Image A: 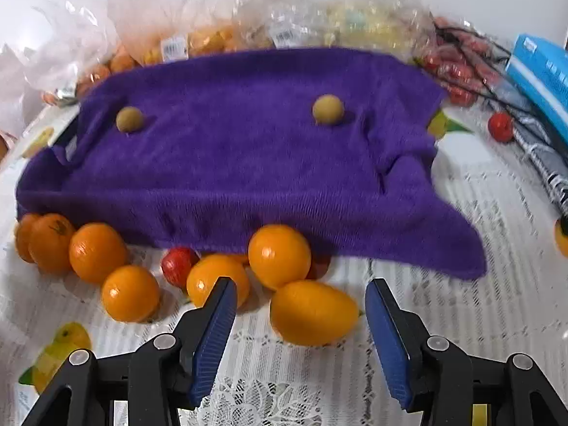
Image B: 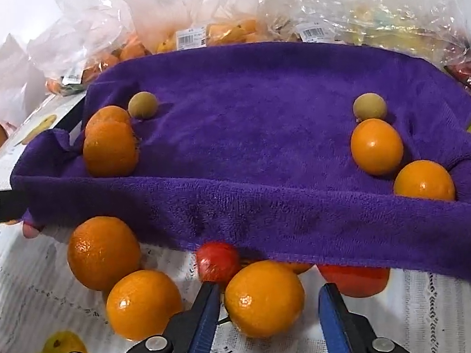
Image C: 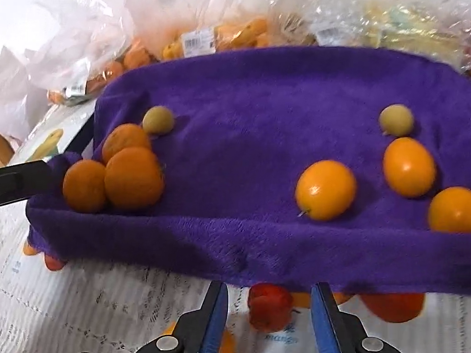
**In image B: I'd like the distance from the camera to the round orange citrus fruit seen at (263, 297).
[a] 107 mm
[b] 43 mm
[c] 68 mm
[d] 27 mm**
a

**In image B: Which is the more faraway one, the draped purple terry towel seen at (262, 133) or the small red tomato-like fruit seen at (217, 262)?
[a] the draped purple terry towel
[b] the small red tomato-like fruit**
a

